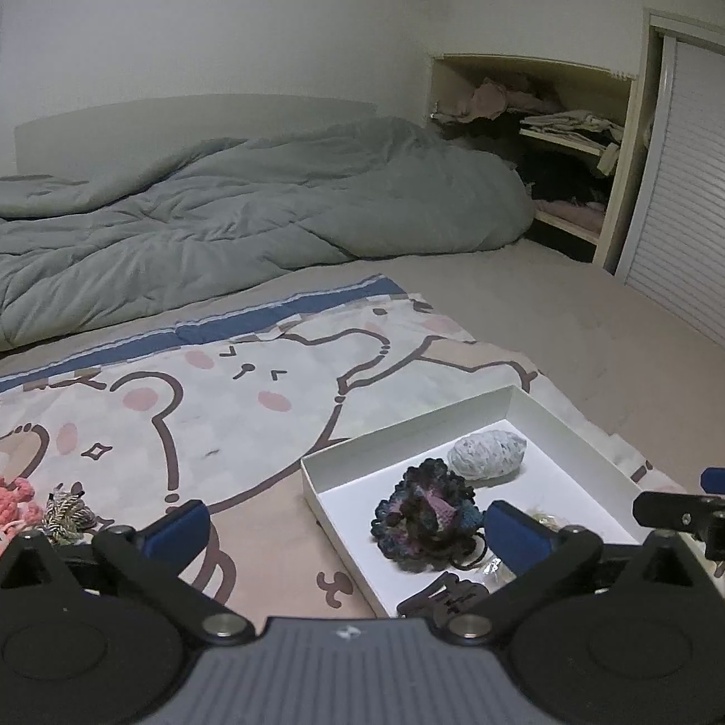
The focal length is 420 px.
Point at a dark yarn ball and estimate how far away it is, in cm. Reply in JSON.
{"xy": [430, 520], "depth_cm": 30.7}
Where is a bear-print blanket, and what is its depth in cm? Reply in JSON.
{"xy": [216, 424], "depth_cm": 45.1}
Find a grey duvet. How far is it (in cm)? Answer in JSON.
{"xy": [5, 262], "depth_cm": 52.3}
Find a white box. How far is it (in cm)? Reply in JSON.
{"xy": [566, 479], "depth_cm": 40.3}
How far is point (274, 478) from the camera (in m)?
0.40
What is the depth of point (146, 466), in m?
0.39
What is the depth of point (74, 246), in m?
0.62
